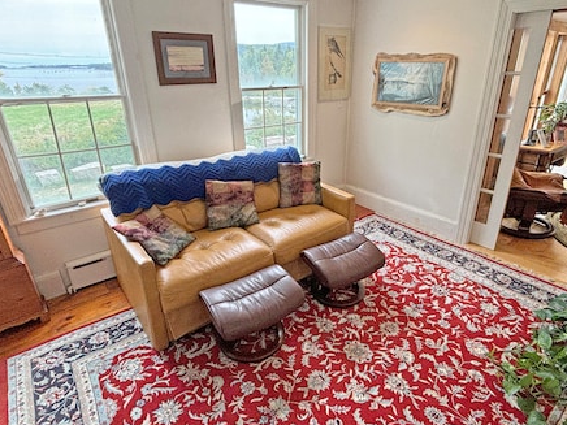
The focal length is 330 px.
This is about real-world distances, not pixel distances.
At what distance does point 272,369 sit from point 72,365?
115 centimetres

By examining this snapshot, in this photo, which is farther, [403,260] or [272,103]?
[272,103]

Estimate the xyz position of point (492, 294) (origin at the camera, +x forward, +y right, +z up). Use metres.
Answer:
(2.34, 1.56, -0.61)

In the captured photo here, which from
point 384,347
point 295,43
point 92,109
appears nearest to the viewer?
point 384,347

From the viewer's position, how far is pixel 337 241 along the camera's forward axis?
2.44 m

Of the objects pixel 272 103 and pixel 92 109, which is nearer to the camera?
pixel 92 109

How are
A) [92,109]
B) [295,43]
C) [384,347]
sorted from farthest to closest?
[295,43]
[92,109]
[384,347]

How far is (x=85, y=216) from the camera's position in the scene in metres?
2.56

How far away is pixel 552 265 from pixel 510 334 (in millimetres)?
1136

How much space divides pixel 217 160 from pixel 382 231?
179cm

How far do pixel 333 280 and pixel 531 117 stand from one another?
3.92m

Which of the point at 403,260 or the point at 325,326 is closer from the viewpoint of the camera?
the point at 325,326

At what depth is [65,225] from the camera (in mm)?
2498

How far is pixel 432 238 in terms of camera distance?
10.3 ft

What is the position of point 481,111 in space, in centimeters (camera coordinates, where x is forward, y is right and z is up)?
(262, 167, 85)

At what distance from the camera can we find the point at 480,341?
1.96 metres

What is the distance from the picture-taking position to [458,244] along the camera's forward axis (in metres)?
3.01

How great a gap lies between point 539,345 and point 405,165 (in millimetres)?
2027

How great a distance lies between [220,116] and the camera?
2.93m

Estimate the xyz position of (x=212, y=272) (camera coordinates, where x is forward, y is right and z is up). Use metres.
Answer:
(2.02, -0.42, -0.36)

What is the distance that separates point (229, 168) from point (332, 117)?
1.62m

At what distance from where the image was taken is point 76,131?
7.95 feet

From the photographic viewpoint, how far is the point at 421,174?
3.25 m
